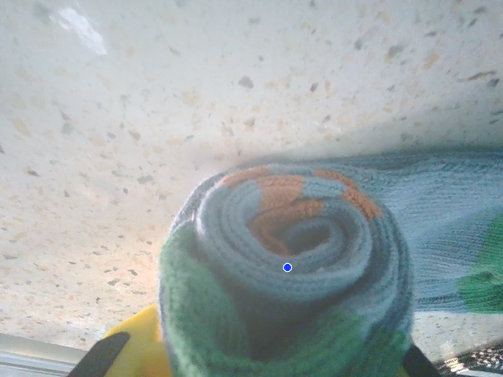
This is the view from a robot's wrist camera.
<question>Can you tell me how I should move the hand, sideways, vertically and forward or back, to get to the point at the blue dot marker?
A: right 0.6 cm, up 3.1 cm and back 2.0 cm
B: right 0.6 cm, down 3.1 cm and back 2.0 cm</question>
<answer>A</answer>
